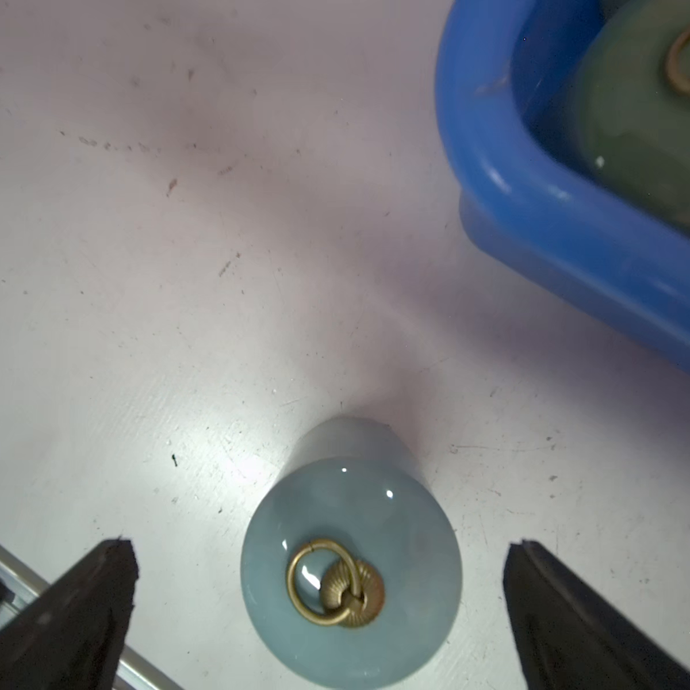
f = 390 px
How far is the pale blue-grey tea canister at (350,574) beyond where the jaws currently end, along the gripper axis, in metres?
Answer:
0.018 metres
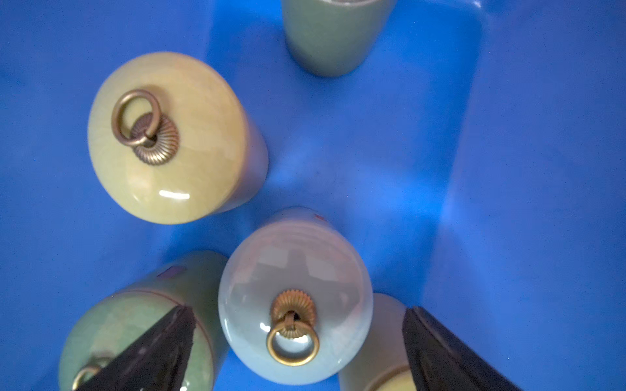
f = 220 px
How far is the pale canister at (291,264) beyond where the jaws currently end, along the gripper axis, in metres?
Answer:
0.019 metres
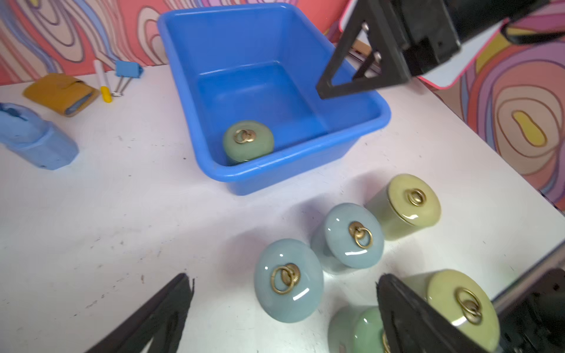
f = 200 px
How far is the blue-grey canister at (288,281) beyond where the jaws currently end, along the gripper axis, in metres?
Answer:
0.076 metres
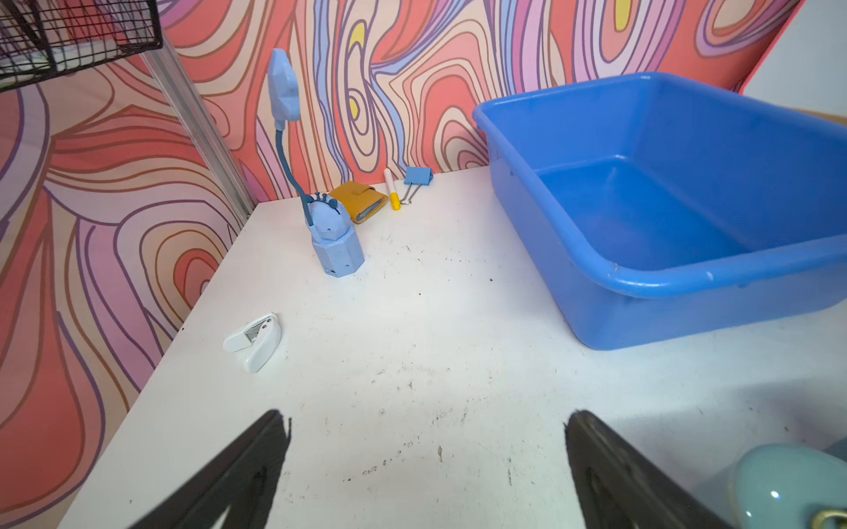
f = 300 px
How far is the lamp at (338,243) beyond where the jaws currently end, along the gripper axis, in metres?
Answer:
0.289 metres
